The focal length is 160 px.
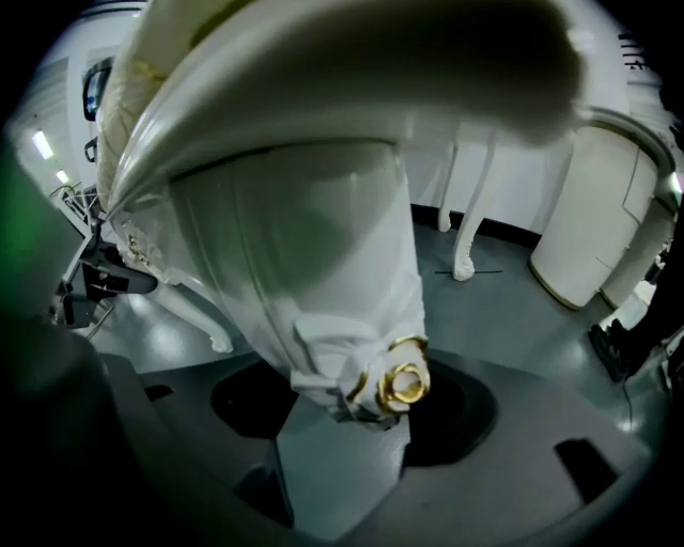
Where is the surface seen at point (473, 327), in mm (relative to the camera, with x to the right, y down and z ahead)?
(382, 170, 387)

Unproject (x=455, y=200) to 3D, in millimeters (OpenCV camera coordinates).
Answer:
(410, -257, 500)

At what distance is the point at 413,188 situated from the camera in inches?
22.40

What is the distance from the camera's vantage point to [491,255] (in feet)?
1.811

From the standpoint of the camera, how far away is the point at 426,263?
0.559 m

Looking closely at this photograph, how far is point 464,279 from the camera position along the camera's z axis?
0.510 m

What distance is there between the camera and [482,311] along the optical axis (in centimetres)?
41.5

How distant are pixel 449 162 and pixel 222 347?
0.935m

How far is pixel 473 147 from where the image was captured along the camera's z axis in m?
0.353

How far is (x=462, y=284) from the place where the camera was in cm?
49.3

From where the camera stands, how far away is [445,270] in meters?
0.532

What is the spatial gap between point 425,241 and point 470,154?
1.182 feet

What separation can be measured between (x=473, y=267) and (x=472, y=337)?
11.24 inches

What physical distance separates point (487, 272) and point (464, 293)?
178mm

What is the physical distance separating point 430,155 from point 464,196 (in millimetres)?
192

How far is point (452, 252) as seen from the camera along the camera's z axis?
56.8 centimetres

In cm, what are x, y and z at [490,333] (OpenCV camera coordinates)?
(42.8, 18.8, 36.2)
